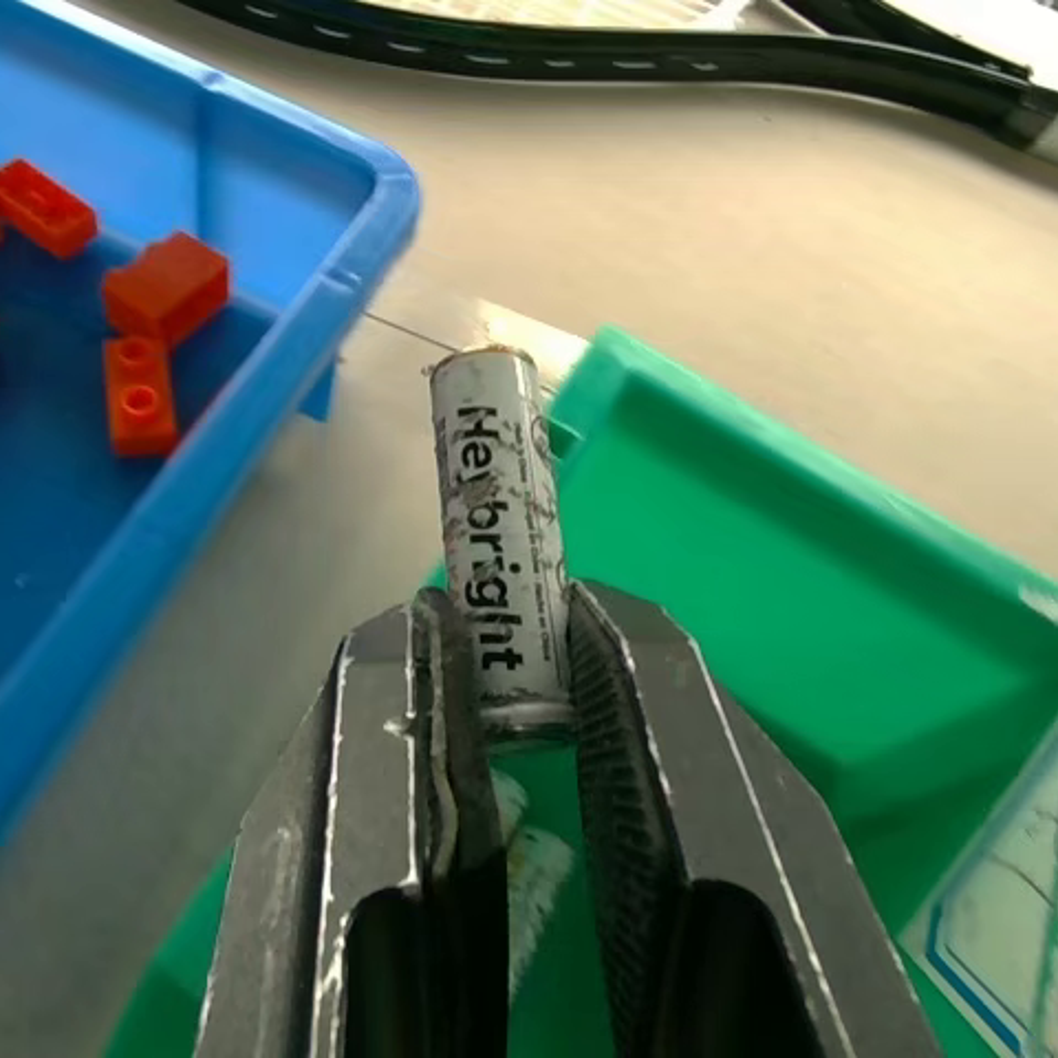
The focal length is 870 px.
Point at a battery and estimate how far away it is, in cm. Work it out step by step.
Position in the image: (490, 536)
Edge pixels: (479, 348), (525, 738)
Size in the image = sqrt((525 - 479)^2 + (738 - 348)^2) = 393 px
Real size: about 4.6 cm
Distance = focal length * real size / size in the image = 870 * 4.6 / 393 = 10.2 cm
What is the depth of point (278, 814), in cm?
6.2
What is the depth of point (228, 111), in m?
0.202
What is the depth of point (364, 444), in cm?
22.2
